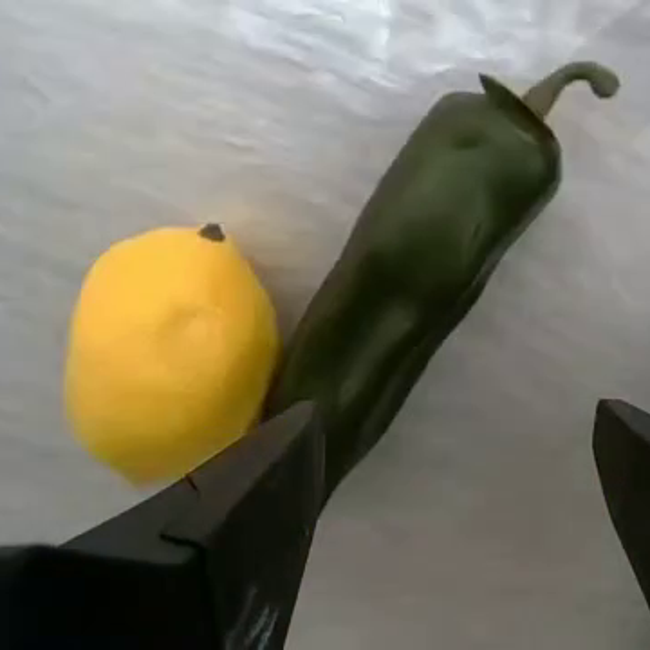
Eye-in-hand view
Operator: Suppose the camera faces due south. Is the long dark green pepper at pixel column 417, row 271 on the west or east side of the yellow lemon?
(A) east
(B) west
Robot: B
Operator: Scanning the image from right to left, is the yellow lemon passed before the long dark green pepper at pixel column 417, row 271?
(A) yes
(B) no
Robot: B
